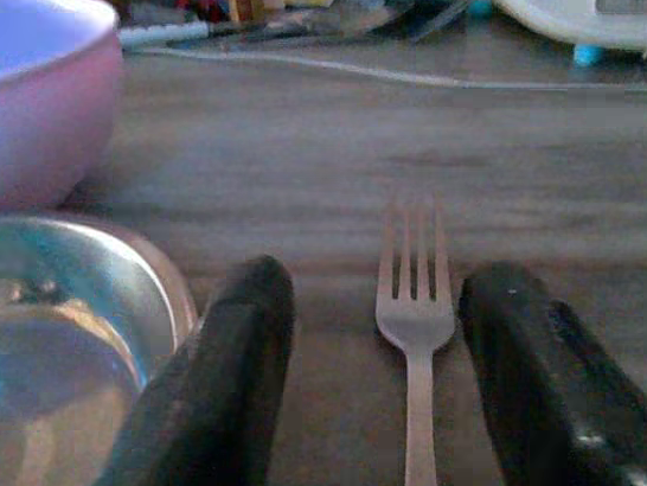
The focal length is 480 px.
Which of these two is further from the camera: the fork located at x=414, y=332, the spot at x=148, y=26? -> the spot at x=148, y=26
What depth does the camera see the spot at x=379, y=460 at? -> 99 mm
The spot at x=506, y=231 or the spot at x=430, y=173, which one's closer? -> the spot at x=506, y=231
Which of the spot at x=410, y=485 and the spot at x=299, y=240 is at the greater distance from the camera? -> the spot at x=299, y=240
